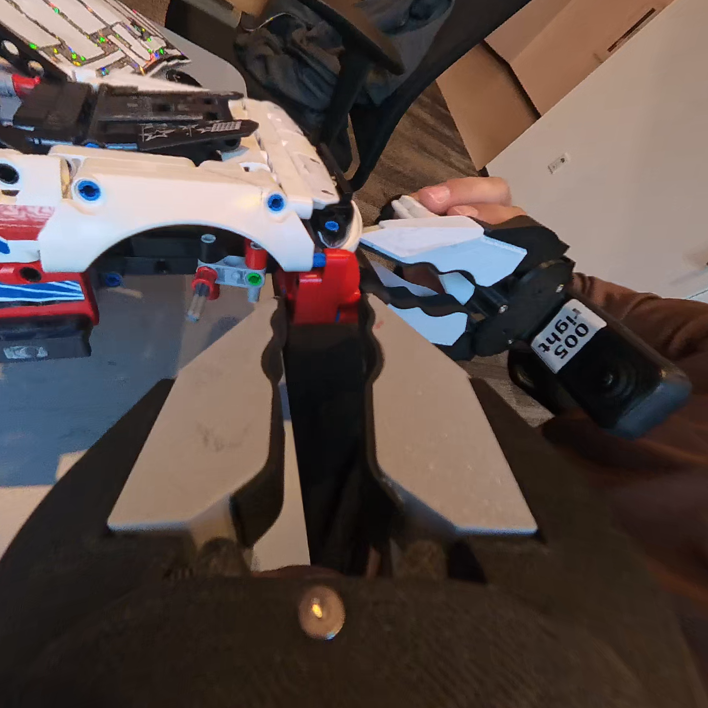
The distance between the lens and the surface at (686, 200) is 200.6 cm.
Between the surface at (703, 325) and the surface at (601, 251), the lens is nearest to the surface at (703, 325).
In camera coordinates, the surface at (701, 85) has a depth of 202.3 cm.
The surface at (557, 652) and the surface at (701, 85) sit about 291.2 cm from each other.
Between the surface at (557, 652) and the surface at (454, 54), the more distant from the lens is the surface at (454, 54).
